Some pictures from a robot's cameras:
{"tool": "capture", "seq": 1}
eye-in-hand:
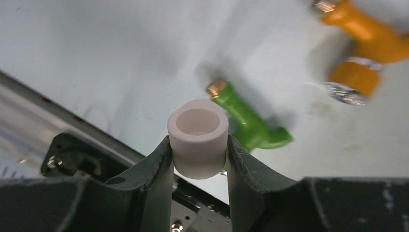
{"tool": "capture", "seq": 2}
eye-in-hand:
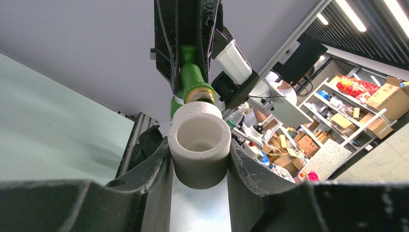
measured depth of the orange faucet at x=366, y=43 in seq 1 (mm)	180
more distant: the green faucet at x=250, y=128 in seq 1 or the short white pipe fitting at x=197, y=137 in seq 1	green faucet
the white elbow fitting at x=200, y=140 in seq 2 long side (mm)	52
